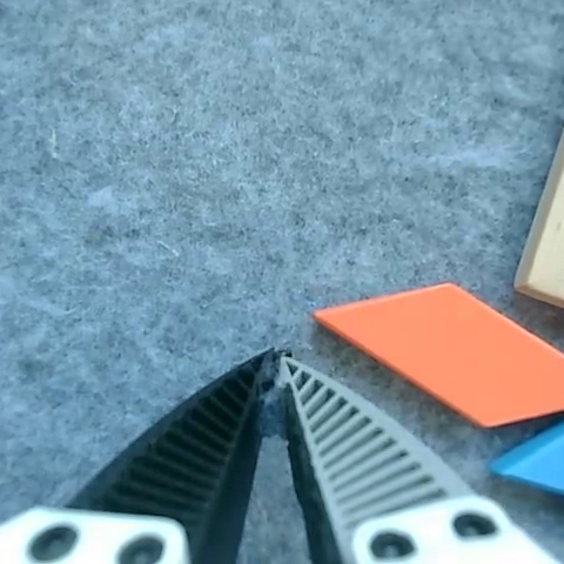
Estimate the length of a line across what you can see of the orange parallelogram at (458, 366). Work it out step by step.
Actual size ≈ 2.4 cm
Endpoints: (438, 399), (494, 311)
Size in pixels = √((494 - 438)² + (399 - 311)²) = 104 px
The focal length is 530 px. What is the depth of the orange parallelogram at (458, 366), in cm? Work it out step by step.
Depth = focal length · actual size / size in pixels = 530 · 2.4 / 104 = 12.2 cm
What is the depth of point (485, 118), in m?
0.14
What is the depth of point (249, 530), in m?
0.13
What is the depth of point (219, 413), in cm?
10.4
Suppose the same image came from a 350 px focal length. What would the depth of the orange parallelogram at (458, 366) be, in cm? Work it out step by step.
Depth = focal length · actual size / size in pixels = 350 · 2.4 / 104 = 8.1 cm
